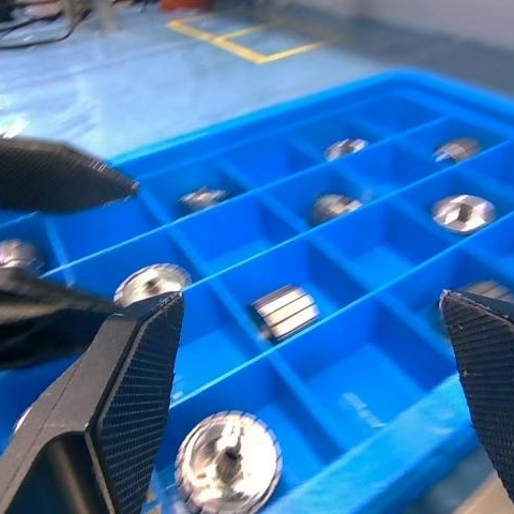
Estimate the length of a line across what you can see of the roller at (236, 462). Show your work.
Actual size: about 3.6 cm
Opposite edges: (176, 462), (282, 462)
Size in pixels = 282 - 176 = 106 px
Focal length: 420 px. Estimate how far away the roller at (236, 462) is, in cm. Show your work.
Depth = focal length * actual size / size in pixels = 420 * 3.6 / 106 = 14.3 cm
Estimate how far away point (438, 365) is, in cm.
16.2
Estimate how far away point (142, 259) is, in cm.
21.8
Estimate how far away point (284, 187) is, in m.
0.254
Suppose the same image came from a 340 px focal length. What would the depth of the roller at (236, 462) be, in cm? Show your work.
Depth = focal length * actual size / size in pixels = 340 * 3.6 / 106 = 11.5 cm
